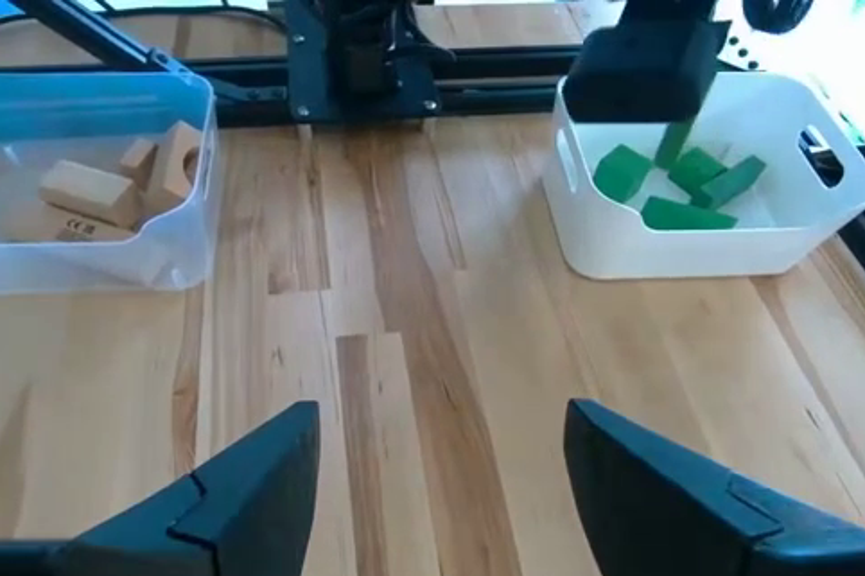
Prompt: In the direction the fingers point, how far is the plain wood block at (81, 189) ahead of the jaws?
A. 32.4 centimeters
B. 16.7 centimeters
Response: A

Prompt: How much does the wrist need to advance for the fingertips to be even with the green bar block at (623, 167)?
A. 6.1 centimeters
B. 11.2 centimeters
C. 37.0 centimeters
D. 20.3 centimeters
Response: C

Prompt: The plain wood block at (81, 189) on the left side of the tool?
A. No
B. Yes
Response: B

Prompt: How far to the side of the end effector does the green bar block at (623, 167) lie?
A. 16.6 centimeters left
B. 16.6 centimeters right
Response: B

